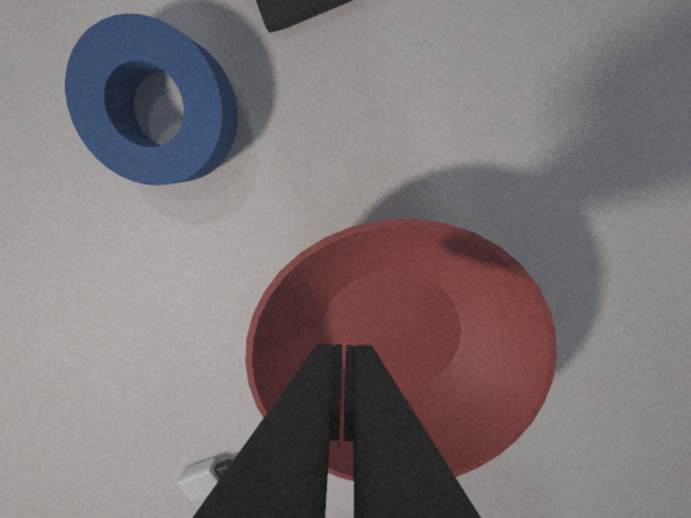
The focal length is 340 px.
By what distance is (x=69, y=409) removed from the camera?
8.09 inches

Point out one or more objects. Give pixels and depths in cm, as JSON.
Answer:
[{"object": "bowl", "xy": [422, 327], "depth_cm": 17.7}, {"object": "plug", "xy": [202, 477], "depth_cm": 20.4}]

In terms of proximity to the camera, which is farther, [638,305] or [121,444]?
[121,444]

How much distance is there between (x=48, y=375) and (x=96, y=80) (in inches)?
6.74

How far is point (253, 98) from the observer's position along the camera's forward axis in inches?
5.95

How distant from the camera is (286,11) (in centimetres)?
13.4

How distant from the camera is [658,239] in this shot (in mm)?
164

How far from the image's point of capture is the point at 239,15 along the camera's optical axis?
0.142 metres

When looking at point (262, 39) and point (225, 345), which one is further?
point (225, 345)

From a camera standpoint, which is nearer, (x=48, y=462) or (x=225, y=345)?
(x=225, y=345)

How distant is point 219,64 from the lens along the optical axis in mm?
147

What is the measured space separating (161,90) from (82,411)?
0.634 feet

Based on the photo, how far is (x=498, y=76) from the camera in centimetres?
14.5

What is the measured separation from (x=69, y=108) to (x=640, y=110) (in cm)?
24.1

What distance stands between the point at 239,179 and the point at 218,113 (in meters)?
0.033

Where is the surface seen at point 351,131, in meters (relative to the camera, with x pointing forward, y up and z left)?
(0.154, 0.058, -0.003)

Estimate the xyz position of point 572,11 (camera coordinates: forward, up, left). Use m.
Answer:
(0.138, 0.101, -0.093)

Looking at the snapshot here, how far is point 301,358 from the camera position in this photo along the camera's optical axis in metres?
0.176
